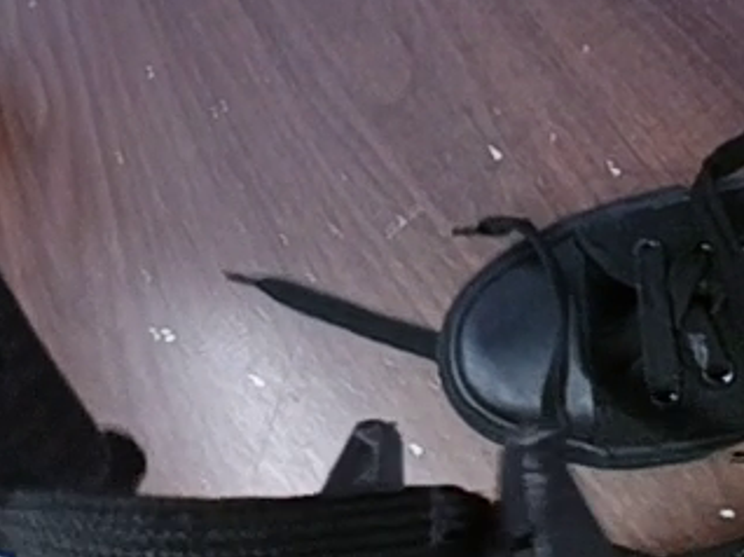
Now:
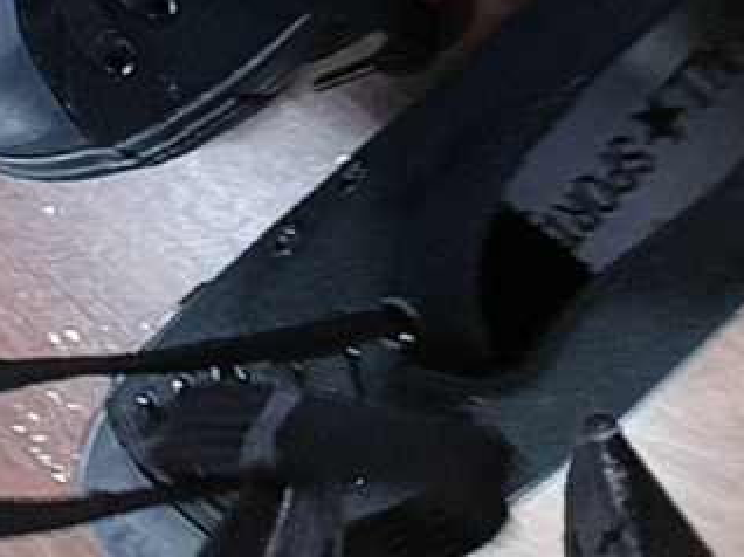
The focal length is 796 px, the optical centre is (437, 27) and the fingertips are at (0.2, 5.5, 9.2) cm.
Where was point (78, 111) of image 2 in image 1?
[608, 416]
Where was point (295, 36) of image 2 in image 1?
out of view
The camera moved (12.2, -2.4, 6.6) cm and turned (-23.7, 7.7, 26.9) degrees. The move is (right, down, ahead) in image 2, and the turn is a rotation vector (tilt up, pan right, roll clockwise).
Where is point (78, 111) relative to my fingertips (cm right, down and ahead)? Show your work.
Match in image 1: (608, 416)
Lens distortion: too large to triangulate
Estimated depth ≈ 16.3 cm
Right of the camera ≈ -7.9 cm
Down from the camera ≈ 1.8 cm
Offset = (right, down, depth) - fingertips = (-7.9, 1.8, 16.3) - (0.2, 5.5, 9.2) = (-8.1, -3.7, 7.1) cm
Is that point where the fingertips would close? no
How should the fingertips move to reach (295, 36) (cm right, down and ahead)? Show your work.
Match in image 1: out of view, so can't triangulate
Estimated depth ≈ 16.2 cm
Right of the camera = (x - centre x) · depth / focal length = (295 - 437) · 16.2 / 796 = -2.9 cm
Down from the camera = (y - centre y) · depth / focal length = (36 - 27) · 16.2 / 796 = 0.2 cm
Offset = (right, down, depth) - fingertips = (-2.9, 0.2, 16.2) - (0.2, 5.5, 9.2) = (-3.1, -5.3, 7.0) cm
Is that point where the fingertips would close? no
